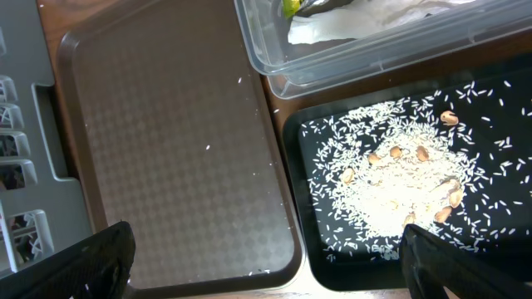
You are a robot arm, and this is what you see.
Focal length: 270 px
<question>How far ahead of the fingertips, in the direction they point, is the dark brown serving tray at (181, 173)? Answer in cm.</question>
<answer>24 centimetres</answer>
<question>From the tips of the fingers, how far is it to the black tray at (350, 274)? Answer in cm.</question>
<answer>24 centimetres</answer>
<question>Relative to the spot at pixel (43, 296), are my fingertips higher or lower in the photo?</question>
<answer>higher</answer>
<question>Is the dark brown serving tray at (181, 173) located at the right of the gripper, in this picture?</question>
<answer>no</answer>
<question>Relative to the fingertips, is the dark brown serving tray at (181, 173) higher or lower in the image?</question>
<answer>higher</answer>
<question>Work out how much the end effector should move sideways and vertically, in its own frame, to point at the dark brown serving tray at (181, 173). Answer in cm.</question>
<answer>left by 11 centimetres, down by 11 centimetres</answer>
